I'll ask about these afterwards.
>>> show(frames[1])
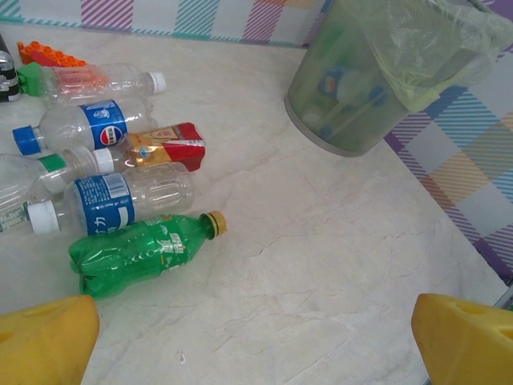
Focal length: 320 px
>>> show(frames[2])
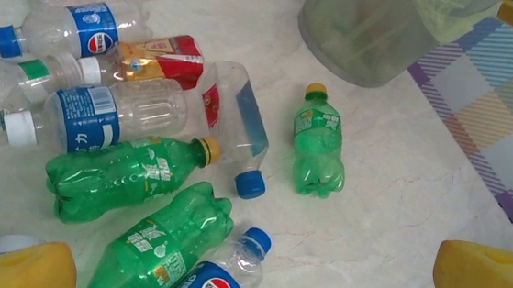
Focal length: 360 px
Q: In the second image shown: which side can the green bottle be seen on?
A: left
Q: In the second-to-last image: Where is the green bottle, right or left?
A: left
